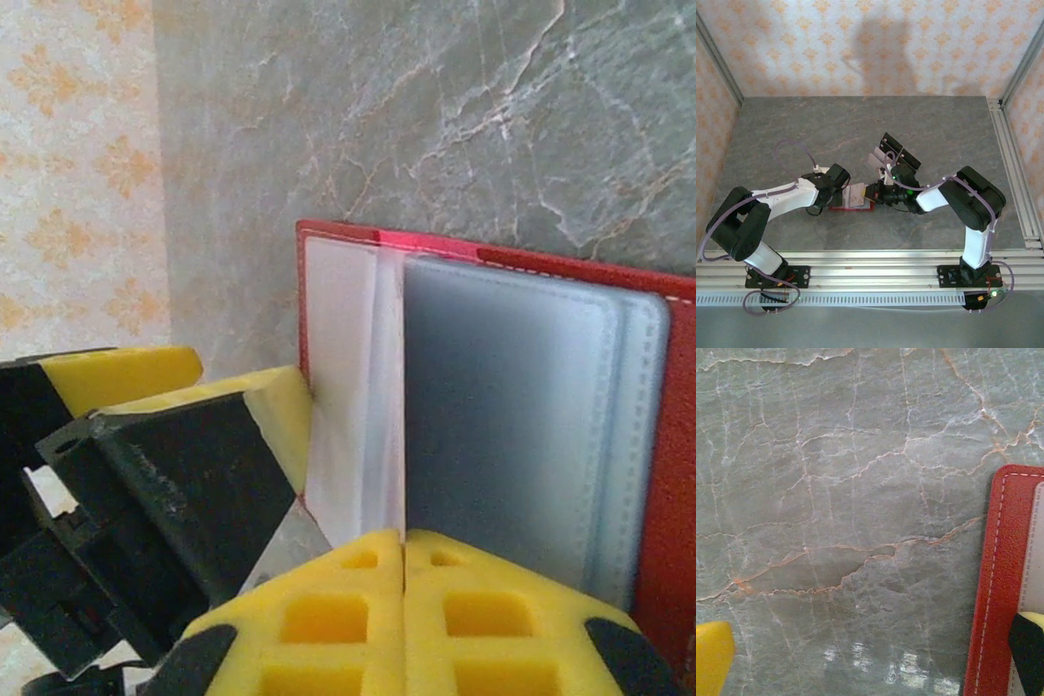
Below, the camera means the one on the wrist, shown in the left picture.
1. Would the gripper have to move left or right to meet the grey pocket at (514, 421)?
right
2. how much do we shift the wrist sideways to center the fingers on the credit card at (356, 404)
left by 1.4 centimetres
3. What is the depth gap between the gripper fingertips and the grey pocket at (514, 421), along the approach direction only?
approx. 1.1 centimetres
